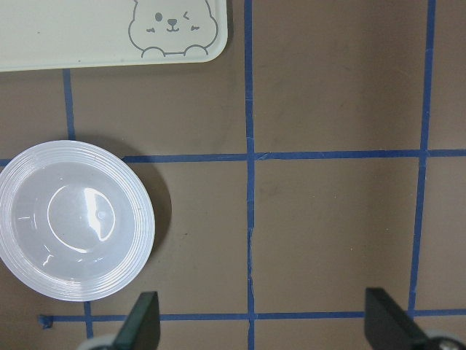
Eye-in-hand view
Query: Left or right of the gripper: the plate at (73, 230)? Reply in plain English.
Result: It's left for the plate at (73, 230).
Query: L/R offset to the tray at (73, 37) from the tips (centimetres)? Reply in plain English.
Result: 22.4 centimetres left to line up with the tray at (73, 37).
Query: in the cam frame, jaws up or down toward the tray at (73, 37)
Reply in plain English.
Result: The gripper should go up.
